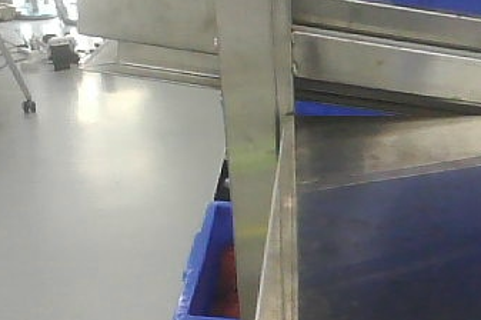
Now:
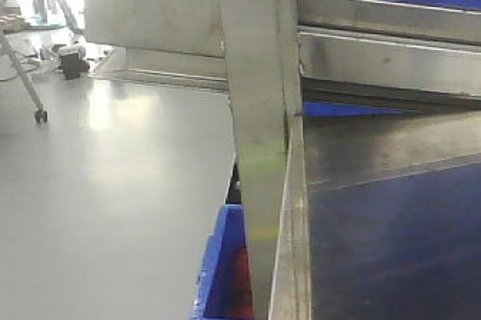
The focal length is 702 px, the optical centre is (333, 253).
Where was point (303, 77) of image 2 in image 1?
[296, 77]
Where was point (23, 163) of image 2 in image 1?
[10, 153]
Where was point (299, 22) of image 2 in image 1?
[293, 21]
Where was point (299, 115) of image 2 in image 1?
[291, 114]
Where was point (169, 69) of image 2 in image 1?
[161, 64]
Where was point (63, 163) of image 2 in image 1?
[50, 155]
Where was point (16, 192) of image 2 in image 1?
[2, 182]
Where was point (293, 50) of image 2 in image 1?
[287, 50]
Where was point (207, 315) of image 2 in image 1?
[192, 311]
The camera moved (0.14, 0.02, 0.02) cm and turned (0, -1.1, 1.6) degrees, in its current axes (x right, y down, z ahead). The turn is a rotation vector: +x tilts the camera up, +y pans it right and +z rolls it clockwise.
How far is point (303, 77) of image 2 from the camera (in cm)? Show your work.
Match in image 1: (296, 77)
Lens distortion: small
Without the rotation = (296, 77) rotated by (0, 1.1, -1.6) degrees = (305, 78)
Disparity in x = 305 - 303 = 2 px, too small to triangulate
Depth by eye ≈ 62.3 cm
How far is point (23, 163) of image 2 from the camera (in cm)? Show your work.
Match in image 1: (10, 153)
Lens distortion: small
Without the rotation = (10, 153) rotated by (0, 1.1, -1.6) degrees = (24, 163)
Disparity in x = 24 - 23 = 1 px, too small to triangulate
Depth by eye ≈ 273.8 cm
